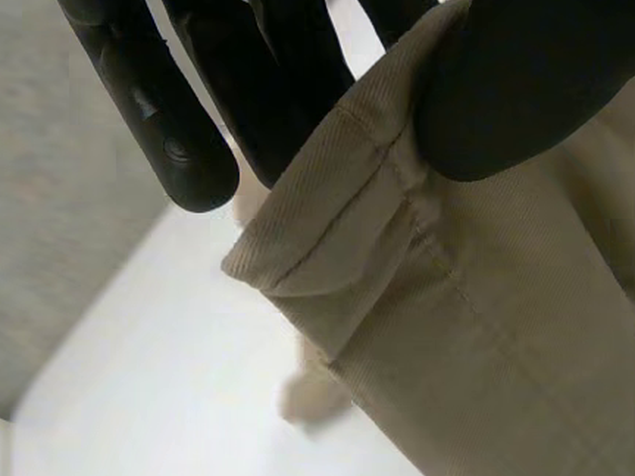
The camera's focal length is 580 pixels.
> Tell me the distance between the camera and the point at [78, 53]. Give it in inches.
26.8
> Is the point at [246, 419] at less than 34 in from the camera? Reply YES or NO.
YES
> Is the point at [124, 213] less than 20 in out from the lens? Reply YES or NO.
NO
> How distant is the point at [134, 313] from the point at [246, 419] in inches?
11.5
